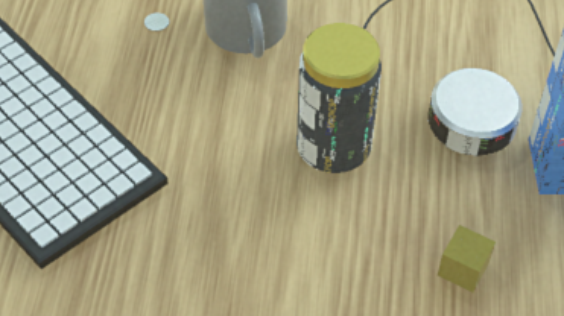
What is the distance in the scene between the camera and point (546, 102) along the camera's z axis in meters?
0.895

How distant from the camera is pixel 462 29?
1.047 meters

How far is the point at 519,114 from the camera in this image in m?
0.937

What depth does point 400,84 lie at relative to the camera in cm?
100.1

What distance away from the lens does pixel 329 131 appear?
0.882 metres

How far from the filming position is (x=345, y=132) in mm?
883

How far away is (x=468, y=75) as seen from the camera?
96.2cm

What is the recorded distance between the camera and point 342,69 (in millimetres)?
835
